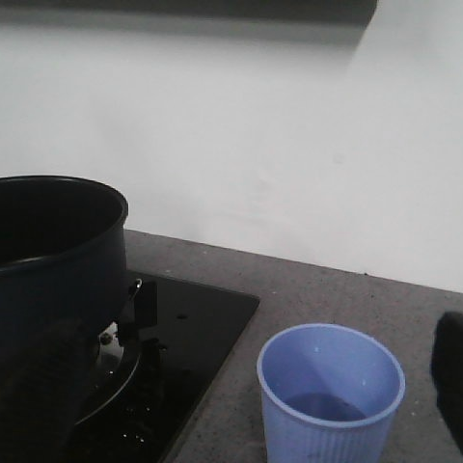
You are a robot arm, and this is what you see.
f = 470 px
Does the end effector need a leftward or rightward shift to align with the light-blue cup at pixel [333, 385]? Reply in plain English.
The lateral correction needed for the light-blue cup at pixel [333, 385] is to the right.

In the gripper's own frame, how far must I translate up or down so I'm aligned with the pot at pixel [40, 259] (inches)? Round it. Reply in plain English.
The gripper's vertical error to the pot at pixel [40, 259], expressed in its own frame, is 2 in down.

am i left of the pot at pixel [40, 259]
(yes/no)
No.

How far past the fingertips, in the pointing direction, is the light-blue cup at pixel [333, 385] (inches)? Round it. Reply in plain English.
Along the tool axis, the light-blue cup at pixel [333, 385] sits beyond the tool tip by 6 in.

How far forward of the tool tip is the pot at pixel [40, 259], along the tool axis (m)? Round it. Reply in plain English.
The axial distance from the jaws to the pot at pixel [40, 259] is 0.17 m.

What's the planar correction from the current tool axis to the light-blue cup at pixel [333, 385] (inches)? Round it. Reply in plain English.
Aligning the claw with the light-blue cup at pixel [333, 385] in gripper coordinates takes 2 in right and 6 in down.

